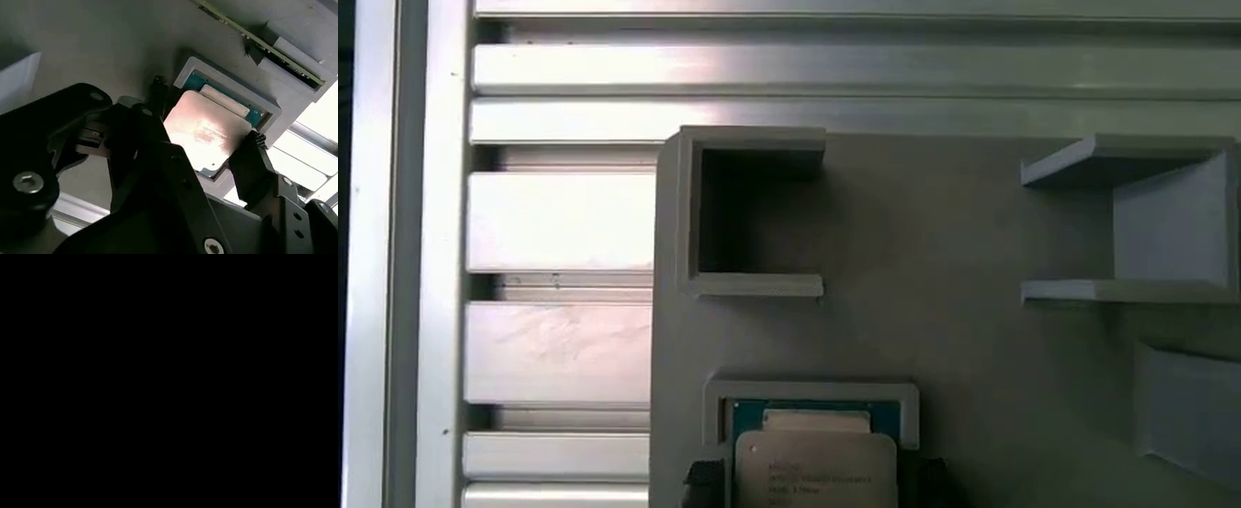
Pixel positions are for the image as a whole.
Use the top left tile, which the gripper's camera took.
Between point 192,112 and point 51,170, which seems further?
point 192,112

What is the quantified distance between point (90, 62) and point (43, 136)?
77mm

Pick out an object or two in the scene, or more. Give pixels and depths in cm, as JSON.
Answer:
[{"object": "cpu", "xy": [206, 135], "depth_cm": 14.6}]

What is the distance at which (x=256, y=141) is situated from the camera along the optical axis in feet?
0.45

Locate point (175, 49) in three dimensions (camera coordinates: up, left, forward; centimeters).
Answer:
(4.0, -0.3, 13.9)

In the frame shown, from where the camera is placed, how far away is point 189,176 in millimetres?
82

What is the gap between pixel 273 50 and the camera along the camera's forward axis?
111 mm

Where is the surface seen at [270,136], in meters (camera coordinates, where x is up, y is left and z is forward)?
(-0.006, -0.062, 0.160)

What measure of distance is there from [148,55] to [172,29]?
0.02 meters

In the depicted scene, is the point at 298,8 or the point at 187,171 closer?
the point at 187,171

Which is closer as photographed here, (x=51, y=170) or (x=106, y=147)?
(x=51, y=170)

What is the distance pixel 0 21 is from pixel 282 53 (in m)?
0.14

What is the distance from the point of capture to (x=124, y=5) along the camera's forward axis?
0.13 meters

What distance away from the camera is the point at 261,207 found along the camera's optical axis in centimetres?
10.4

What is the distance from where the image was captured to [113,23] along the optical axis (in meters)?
0.14

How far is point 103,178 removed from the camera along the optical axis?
7.37 inches

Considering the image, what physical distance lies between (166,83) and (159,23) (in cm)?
3.0

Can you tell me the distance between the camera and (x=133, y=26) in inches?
5.30
